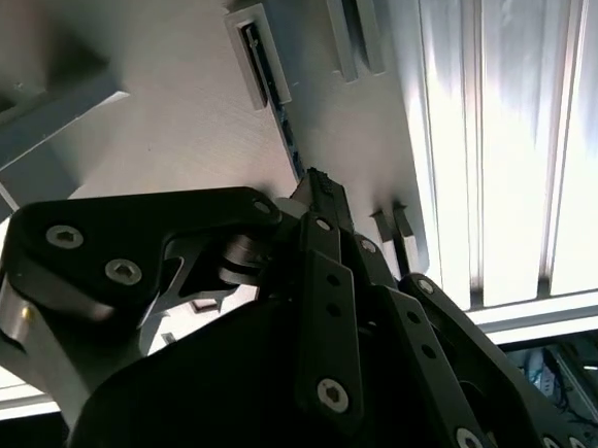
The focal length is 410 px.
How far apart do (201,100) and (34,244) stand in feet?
0.394

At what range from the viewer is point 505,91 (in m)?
0.180

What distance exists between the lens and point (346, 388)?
6.9 cm

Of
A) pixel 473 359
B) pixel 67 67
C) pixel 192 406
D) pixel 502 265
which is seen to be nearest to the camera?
pixel 192 406

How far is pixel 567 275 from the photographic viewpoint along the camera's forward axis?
238mm

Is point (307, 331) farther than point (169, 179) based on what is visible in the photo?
No

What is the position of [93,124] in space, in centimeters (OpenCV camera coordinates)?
(-9.3, -4.5, 18.2)

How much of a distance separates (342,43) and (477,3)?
0.207 ft

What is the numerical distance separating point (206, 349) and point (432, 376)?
4.3 centimetres

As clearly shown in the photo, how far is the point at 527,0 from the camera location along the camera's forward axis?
0.526ft

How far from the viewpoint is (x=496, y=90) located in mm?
179

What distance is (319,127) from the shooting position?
0.185 m

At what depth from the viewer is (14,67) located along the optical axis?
0.556 ft

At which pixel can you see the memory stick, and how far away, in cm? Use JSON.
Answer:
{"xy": [293, 149], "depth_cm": 17.5}

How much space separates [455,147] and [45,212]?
17.2 centimetres

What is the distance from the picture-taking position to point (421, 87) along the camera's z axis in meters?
0.178

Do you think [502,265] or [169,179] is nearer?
[169,179]

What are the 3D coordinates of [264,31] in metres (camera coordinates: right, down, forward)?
(-0.012, -0.067, 0.140)
